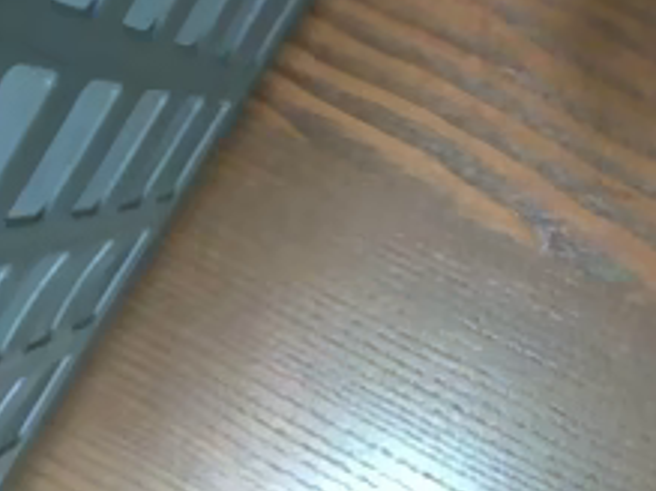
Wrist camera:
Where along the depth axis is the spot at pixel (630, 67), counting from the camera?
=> 0.260 metres
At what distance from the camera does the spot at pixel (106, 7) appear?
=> 0.175 metres
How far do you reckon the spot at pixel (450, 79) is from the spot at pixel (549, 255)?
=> 0.057 metres
